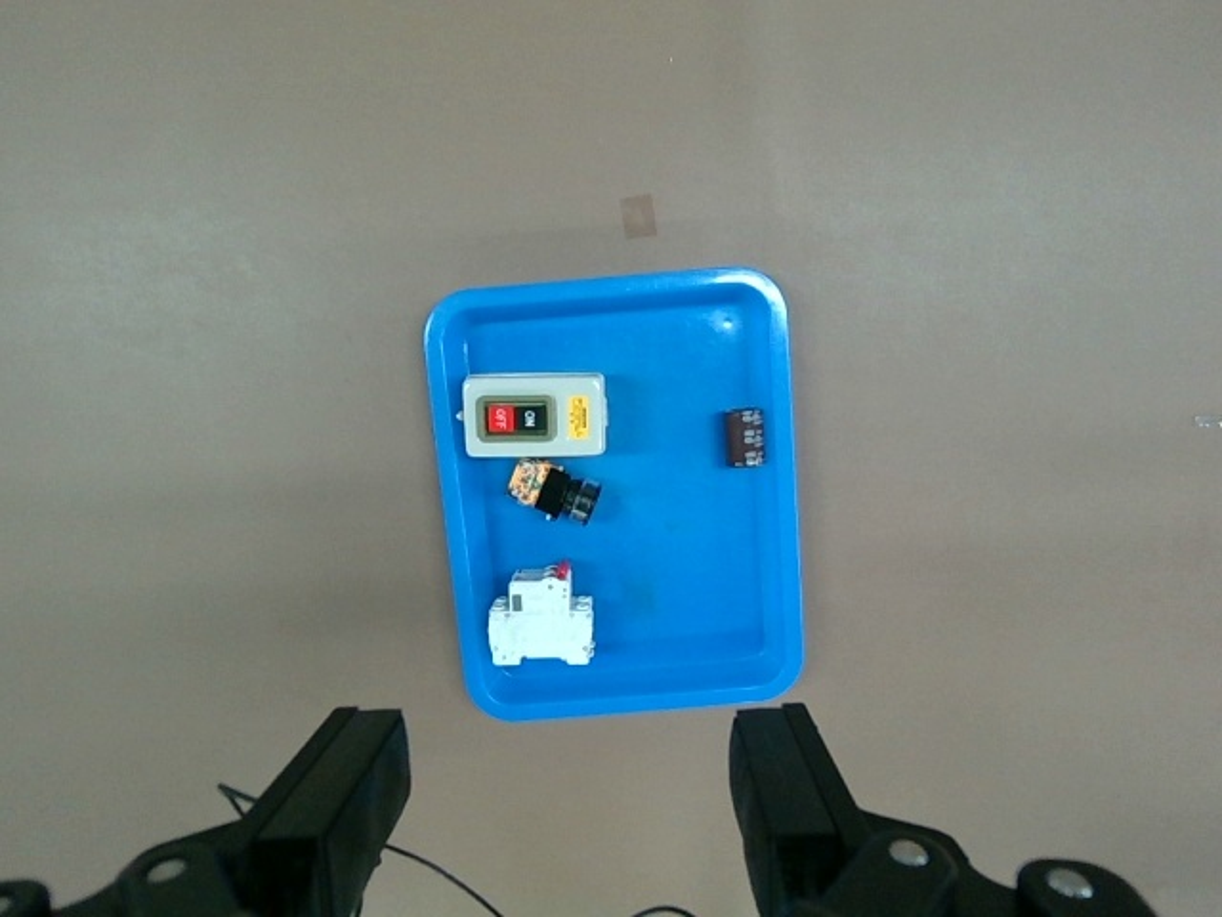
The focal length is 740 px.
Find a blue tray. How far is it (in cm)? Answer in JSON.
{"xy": [684, 554], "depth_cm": 58.9}
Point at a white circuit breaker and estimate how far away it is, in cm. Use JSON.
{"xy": [537, 621], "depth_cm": 56.0}
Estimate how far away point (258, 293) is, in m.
0.555
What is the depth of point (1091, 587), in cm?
59.7
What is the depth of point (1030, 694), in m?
0.612
